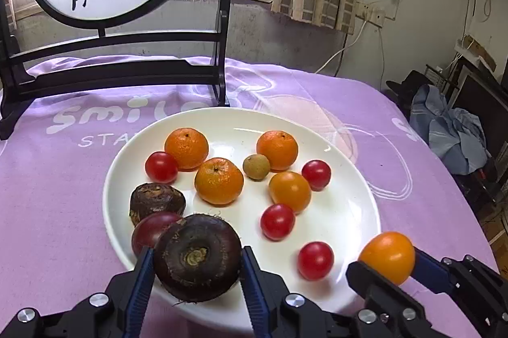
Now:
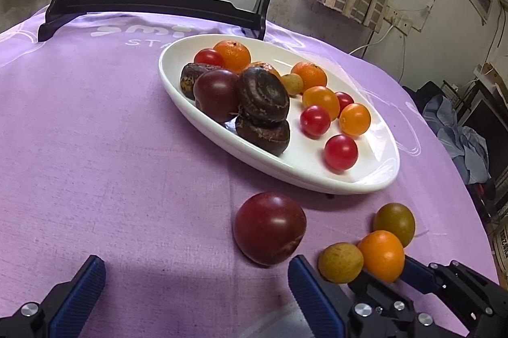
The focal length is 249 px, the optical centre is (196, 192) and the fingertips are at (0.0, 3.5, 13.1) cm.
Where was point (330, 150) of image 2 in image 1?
[303, 262]
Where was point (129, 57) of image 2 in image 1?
[83, 166]
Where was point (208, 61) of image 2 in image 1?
[159, 171]
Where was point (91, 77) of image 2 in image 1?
[50, 202]
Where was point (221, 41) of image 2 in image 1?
[172, 133]
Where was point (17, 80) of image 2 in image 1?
out of view
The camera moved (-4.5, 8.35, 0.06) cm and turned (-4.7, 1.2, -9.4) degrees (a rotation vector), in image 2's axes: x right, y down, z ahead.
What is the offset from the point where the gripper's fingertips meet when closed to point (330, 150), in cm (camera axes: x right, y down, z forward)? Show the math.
Same point in image 1: (303, 262)
Lens distortion: too large to triangulate
Depth by eye ~ 17.5 cm
Right of the camera ~ 10.7 cm
Down from the camera ~ -3.3 cm
Offset = (right, down, depth) - fingertips = (10.7, -3.3, 17.5) - (0.0, 3.5, 13.1) = (10.7, -6.8, 4.4) cm
Between the fingers? no
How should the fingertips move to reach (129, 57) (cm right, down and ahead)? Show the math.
Same point in image 1: (83, 166)
Lens distortion: too large to triangulate
Depth by eye ~ 24.6 cm
Right of the camera ~ -7.5 cm
Down from the camera ~ -15.3 cm
Offset = (right, down, depth) - fingertips = (-7.5, -15.3, 24.6) - (0.0, 3.5, 13.1) = (-7.5, -18.8, 11.5) cm
Between the fingers? no
